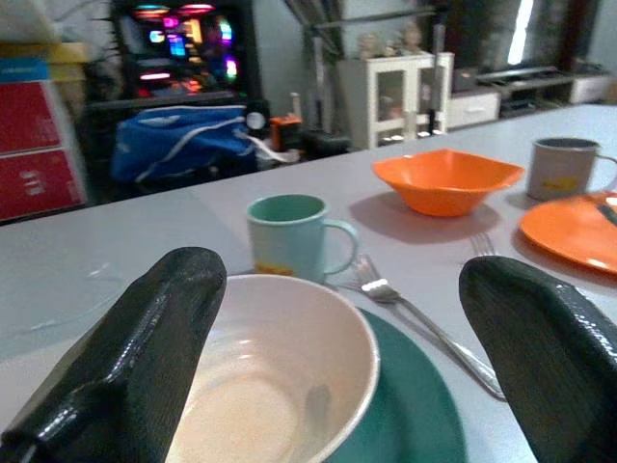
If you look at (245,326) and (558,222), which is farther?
(558,222)

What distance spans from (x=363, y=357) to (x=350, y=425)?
5.1 centimetres

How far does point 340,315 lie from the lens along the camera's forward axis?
0.761 ft

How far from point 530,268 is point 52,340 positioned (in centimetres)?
38.5

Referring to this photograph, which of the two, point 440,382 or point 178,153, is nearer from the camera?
point 440,382

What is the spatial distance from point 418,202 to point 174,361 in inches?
18.00

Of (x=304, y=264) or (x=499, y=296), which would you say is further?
(x=304, y=264)

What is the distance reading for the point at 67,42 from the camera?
0.78 meters

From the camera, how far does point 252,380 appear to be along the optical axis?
24.9 cm

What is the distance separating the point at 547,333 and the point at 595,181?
658mm

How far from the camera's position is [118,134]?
79.8cm

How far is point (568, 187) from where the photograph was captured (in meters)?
0.53

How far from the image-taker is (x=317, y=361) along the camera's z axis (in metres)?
0.23

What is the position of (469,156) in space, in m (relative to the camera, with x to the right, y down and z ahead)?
(0.233, -0.111, 0.581)

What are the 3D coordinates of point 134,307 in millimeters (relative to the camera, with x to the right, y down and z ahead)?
(-31, 13, 67)

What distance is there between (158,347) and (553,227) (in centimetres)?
49.7

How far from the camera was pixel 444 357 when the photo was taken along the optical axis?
0.953ft

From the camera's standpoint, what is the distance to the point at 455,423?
20.1 cm

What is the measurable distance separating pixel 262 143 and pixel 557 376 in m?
0.91

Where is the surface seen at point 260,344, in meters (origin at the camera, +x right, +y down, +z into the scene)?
(-0.035, 0.075, 0.258)

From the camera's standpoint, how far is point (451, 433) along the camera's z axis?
19.8cm

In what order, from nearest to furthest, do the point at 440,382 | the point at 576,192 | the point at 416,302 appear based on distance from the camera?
the point at 440,382 → the point at 416,302 → the point at 576,192

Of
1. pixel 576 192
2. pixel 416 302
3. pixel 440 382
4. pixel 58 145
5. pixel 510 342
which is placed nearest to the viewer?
pixel 510 342
